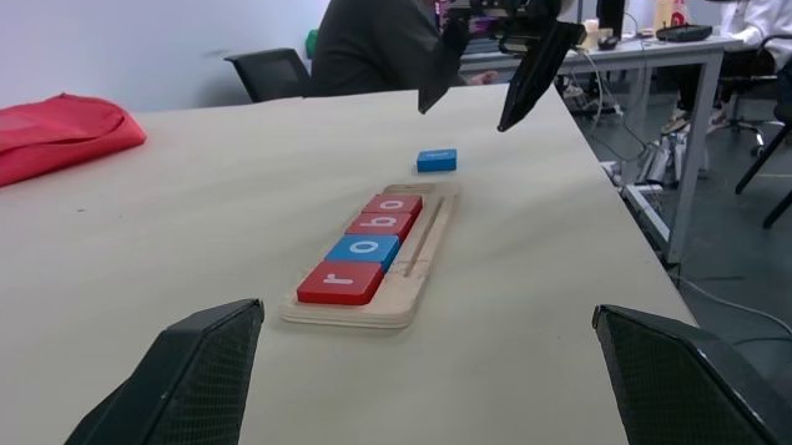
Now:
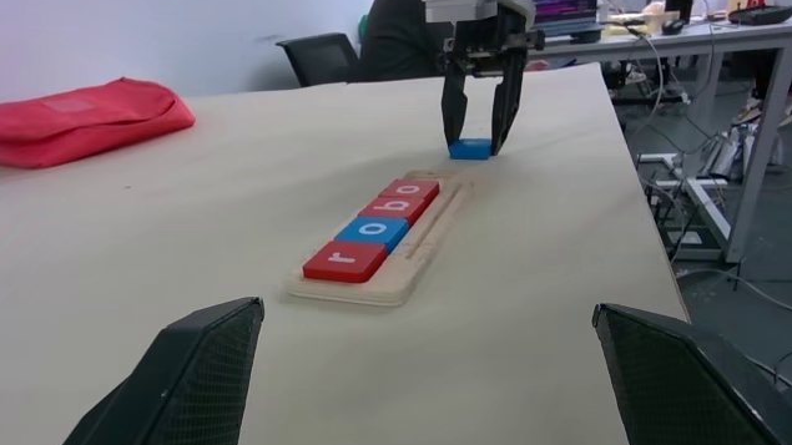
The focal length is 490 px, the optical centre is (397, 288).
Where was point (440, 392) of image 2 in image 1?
[468, 415]
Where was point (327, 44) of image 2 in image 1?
[276, 59]
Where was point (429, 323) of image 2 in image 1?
[439, 343]
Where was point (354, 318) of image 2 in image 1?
[359, 342]
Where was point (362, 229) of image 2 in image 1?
[353, 248]
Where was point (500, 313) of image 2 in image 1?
[509, 329]
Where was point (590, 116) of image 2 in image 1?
[553, 128]
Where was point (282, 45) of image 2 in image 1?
[231, 60]
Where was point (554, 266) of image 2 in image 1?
[551, 278]
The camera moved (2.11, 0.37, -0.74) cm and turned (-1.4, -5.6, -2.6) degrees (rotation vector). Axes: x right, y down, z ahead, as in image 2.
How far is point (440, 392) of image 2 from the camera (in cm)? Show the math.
In image 1: (468, 415)
Lens distortion: small
With the camera's turn undone = (468, 415) rotated by (1.4, 5.6, 2.6) degrees = (511, 409)
Disparity in x = 511 − 440 = 71 px
Pixels from centre = 511 − 397 = 114 px
Depth = (focal length × move right − pixels from centre × move ahead) ÷ disparity = (490 × 2.11 − 114 × (-0.74)) ÷ 71 = (1033.9 − (-84.36)) ÷ 71 = 1118.26 ÷ 71 = 15.8 cm
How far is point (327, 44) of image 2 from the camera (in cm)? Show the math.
In image 1: (276, 59)
Lens distortion: small
With the camera's turn undone = (276, 59) rotated by (1.4, 5.6, 2.6) degrees = (335, 44)
Disparity in x = 335 − 327 = 8 px, too small to triangulate
Depth by eye ≈ 118.0 cm
